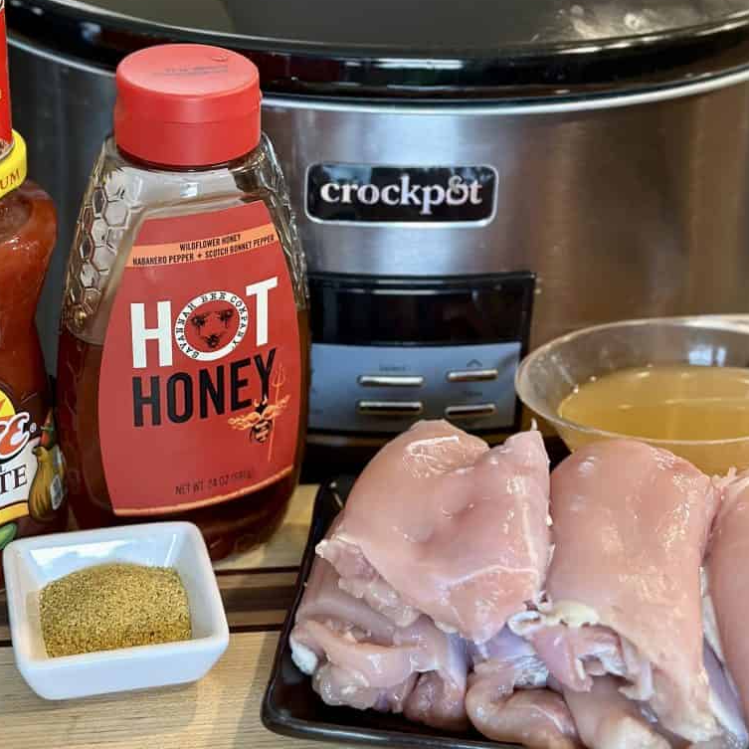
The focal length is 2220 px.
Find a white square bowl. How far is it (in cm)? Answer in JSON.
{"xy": [131, 659], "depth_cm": 70.1}
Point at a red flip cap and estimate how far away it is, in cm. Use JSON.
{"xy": [186, 105], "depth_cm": 70.7}
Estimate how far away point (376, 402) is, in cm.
83.7
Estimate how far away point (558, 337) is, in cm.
83.9
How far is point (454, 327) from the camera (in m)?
0.826
